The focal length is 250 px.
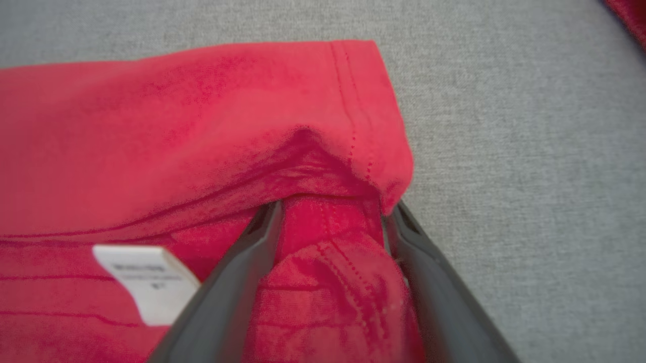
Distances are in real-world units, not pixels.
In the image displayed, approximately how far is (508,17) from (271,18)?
12.1 cm

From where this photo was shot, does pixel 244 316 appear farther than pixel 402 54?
No

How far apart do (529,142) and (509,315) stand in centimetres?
7.3

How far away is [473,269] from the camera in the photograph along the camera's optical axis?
9.6 centimetres

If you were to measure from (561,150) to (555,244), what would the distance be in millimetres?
42

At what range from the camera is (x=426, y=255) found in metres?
0.075

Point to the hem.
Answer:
(353,101)

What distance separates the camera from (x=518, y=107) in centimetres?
11.0

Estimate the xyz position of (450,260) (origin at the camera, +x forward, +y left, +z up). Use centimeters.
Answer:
(9.6, -5.0, -3.2)

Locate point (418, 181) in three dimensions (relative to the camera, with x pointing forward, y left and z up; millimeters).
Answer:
(103, -40, -1)

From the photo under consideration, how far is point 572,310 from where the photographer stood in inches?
3.61

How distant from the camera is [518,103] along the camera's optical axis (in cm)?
11.1

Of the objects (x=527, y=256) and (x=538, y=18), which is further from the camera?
(x=538, y=18)

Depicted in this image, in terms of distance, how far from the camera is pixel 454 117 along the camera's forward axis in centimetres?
10.9

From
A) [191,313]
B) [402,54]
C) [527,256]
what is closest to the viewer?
[191,313]

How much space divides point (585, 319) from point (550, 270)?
23 mm

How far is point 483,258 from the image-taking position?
0.097 metres

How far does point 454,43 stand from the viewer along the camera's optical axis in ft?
0.389
